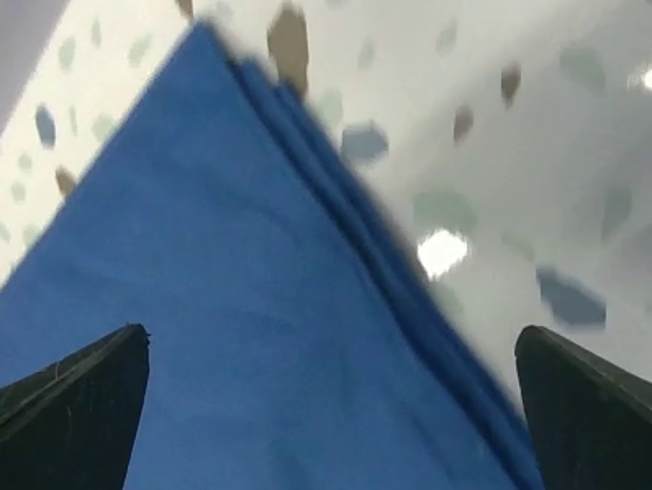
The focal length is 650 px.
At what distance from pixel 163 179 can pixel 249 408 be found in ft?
0.300

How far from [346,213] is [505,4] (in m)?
0.074

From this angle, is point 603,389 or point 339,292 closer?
point 603,389

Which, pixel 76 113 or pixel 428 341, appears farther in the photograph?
pixel 76 113

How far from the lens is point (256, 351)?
234mm

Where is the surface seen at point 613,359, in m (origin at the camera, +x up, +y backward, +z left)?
(-0.031, -0.170, -0.077)

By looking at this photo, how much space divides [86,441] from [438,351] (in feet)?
0.374

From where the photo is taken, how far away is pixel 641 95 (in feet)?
0.492

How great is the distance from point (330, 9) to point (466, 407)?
0.125 metres

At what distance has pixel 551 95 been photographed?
0.526ft

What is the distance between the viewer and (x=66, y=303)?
0.284 m

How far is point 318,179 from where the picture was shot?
201 mm

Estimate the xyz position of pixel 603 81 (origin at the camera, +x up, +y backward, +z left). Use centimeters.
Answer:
(3.9, -15.3, -6.6)

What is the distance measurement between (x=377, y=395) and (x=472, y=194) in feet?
0.250

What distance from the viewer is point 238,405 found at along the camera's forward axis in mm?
246

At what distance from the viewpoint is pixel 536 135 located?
16.5cm

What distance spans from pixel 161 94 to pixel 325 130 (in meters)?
0.065

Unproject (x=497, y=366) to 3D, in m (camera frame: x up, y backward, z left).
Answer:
(-0.036, -0.188, -0.050)

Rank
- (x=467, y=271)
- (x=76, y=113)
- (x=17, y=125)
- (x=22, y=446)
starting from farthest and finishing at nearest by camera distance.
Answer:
(x=17, y=125), (x=76, y=113), (x=467, y=271), (x=22, y=446)

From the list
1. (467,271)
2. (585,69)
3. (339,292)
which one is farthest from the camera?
(339,292)

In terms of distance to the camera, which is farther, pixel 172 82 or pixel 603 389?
pixel 172 82

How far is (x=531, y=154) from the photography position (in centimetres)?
16.7

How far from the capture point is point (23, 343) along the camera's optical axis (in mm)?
310
